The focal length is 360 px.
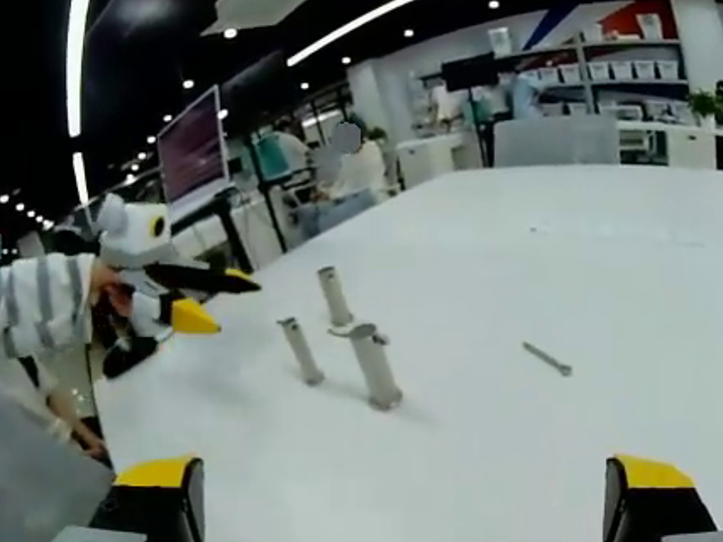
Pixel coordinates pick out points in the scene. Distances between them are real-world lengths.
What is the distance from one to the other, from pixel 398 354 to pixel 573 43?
5.449 m

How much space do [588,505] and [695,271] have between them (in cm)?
31.0

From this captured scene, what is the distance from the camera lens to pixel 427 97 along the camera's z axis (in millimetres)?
5025

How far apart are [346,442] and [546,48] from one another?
559.6cm

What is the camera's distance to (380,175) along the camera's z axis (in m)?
2.545

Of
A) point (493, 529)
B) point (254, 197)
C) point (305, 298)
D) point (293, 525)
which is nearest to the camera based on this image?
point (493, 529)

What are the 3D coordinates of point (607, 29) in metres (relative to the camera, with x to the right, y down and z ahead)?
(3.163, -3.421, 3.174)

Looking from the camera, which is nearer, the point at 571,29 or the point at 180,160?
the point at 180,160

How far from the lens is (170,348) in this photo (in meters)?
0.486

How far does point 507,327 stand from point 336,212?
6.629 feet

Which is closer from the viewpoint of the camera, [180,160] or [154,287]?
[154,287]

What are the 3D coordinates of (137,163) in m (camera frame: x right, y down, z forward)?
(-3.557, -1.767, 4.726)

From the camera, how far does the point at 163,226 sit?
35.2cm

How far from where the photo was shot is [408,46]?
5.111 metres

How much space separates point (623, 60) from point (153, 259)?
5404 millimetres

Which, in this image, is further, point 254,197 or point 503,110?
point 503,110

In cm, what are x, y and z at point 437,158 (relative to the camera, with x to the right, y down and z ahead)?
(74.4, -114.3, 343.6)

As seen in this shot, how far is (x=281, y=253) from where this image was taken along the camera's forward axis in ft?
7.416

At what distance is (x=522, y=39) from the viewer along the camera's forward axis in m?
4.197

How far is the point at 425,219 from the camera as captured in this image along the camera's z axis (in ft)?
2.310

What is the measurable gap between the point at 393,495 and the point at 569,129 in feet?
3.688

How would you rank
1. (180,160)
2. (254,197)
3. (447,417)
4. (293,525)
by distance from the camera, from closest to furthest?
1. (293,525)
2. (447,417)
3. (180,160)
4. (254,197)

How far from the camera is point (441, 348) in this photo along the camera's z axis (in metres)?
0.303
